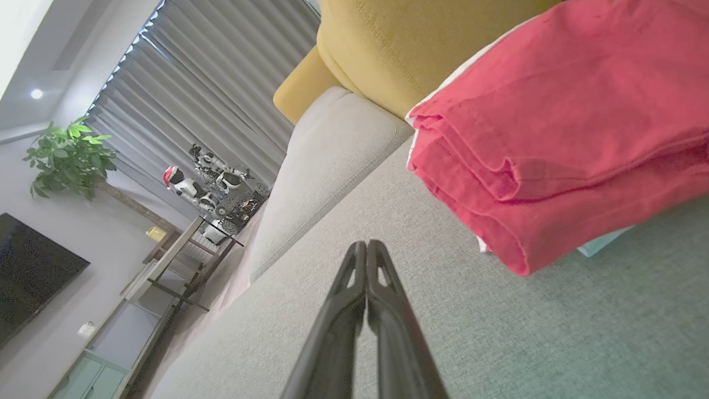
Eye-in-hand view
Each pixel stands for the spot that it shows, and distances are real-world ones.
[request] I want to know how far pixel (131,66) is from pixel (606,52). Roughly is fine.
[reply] 4.3 m.
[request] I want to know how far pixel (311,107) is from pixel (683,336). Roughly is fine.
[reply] 2.6 m.
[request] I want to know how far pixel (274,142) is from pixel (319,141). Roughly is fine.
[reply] 3.0 m.
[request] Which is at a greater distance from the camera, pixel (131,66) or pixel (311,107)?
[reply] Pixel (131,66).
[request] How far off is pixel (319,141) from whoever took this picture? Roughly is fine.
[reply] 1.0 m.
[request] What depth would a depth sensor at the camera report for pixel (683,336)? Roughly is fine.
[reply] 0.1 m.
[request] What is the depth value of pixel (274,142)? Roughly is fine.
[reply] 3.8 m.
